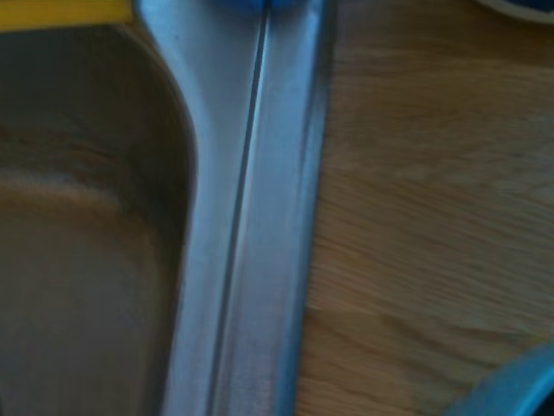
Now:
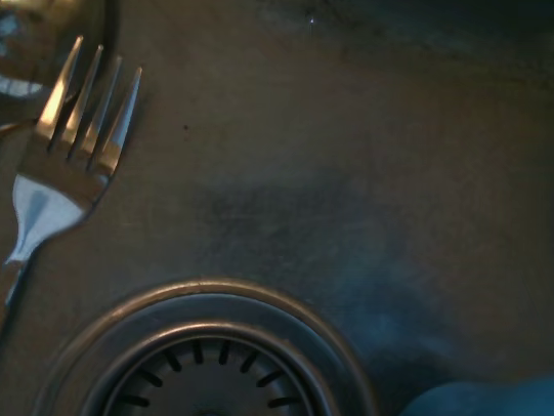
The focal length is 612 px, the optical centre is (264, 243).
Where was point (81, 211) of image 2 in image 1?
out of view
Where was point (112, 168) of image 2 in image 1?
out of view
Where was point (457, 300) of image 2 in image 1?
[42, 329]
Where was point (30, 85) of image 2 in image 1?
out of view
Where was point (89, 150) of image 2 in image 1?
out of view
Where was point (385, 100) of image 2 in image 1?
out of view
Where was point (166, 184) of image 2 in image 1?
out of view
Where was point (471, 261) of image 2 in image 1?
[49, 306]
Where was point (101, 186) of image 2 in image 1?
out of view
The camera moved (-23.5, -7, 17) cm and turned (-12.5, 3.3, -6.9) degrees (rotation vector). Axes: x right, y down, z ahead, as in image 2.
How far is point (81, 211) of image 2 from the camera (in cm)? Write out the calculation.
Same point in image 1: out of view, so can't triangulate
Depth by eye ≈ 20.8 cm
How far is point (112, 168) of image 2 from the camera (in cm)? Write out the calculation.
Same point in image 1: out of view, so can't triangulate
Depth by eye ≈ 20.8 cm
